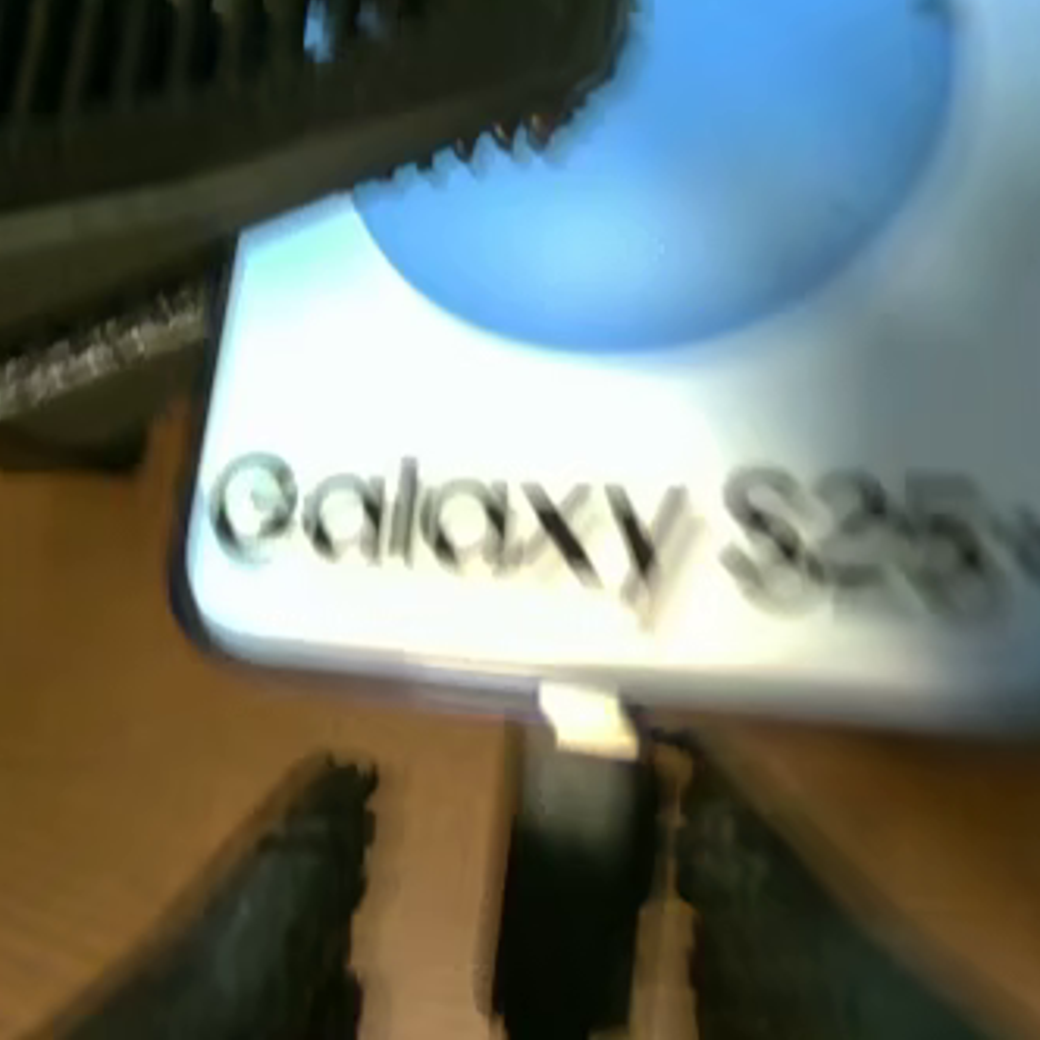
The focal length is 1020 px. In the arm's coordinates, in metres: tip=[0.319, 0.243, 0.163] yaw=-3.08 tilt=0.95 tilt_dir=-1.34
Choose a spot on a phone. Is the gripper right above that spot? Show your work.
Phone: pixel (653, 433)
Where the gripper would land: (660, 960)
Offset right in the picture ≈ 0.020 m
Offset up in the picture ≈ 0.024 m
Picture right, in the arm's axes = (cos(yaw), sin(yaw)) = (cos(-3.08), sin(-3.08)) = (-0.998, -0.062)
Picture up, in the arm's axes = (-sin(yaw), cos(yaw)) = (0.062, -0.998)
Move = offset right * picture right + offset up * picture up = 0.020 * (-0.998, -0.062) + 0.024 * (0.062, -0.998) = (-0.018, -0.025) m
Goal = tip + move = (0.319, 0.243) + (-0.018, -0.025) = (0.301, 0.218) m
Length of the move = sqrt((-0.018)^2 + (-0.025)^2) = 0.031 m
Lined up (within 0.02 m)? 0.031 >= 0.02, so no
